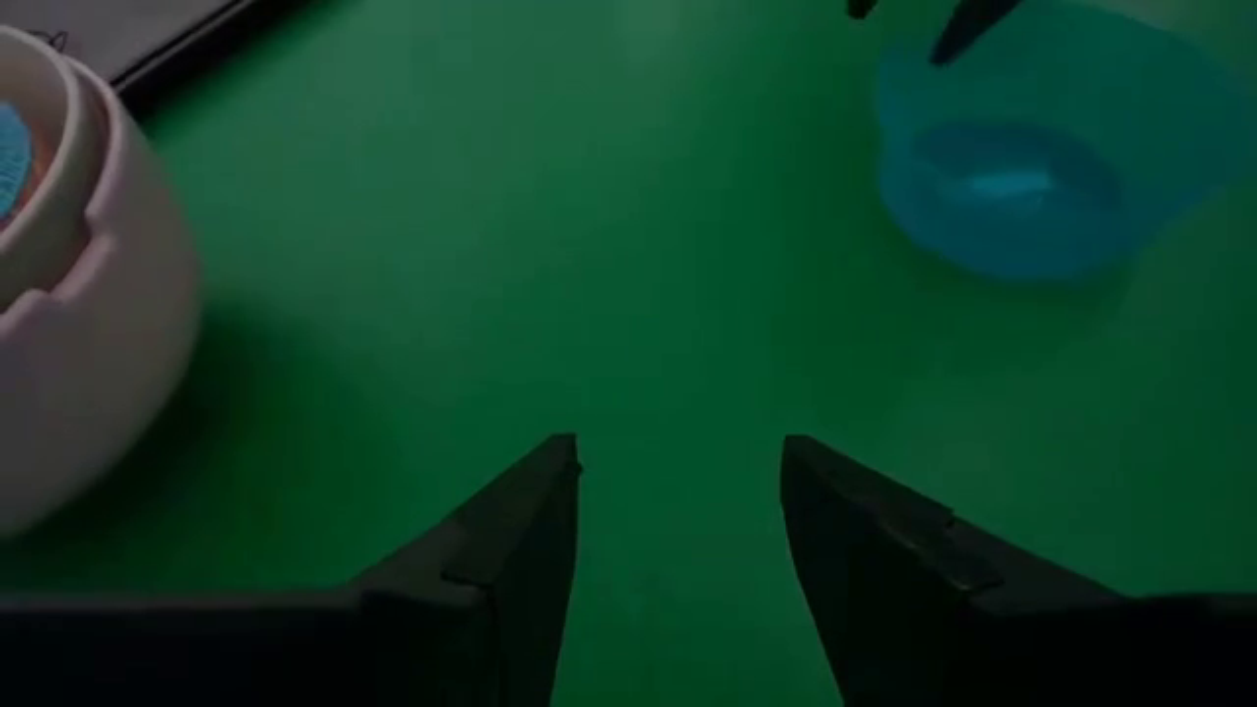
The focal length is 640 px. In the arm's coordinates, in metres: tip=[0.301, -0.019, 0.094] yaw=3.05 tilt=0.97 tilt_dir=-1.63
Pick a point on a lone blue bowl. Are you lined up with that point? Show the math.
Lone blue bowl: at (1012, 165)
Where the gripper would land if lowered vertically: (683, 617)
Gap right in the image ~ 0.148 m
Gap up in the image ~ 0.178 m
Image right, in the arm's axes = (cos(yaw), sin(yaw)) = (cos(3.05), sin(3.05)) = (-0.996, 0.091)
Image up, in the arm's axes = (-sin(yaw), cos(yaw)) = (-0.091, -0.996)
Move = gap right * image right + gap up * image up = 0.148 * (-0.996, 0.091) + 0.178 * (-0.091, -0.996) = (-0.164, -0.164) m
Target = tip + move = (0.301, -0.019) + (-0.164, -0.164) = (0.137, -0.183) m
Length of the move = sqrt((-0.164)**2 + (-0.164)**2) = 0.232 m
Lined up (within 0.02 m)? 0.232 >= 0.02, so no
